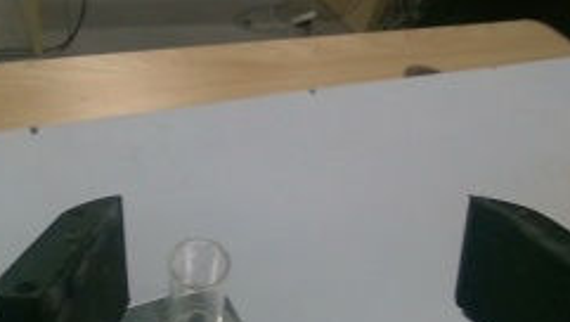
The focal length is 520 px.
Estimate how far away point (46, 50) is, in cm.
149.9
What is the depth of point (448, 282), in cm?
28.6
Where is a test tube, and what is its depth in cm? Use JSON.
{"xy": [197, 261], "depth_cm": 12.6}
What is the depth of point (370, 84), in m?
0.411
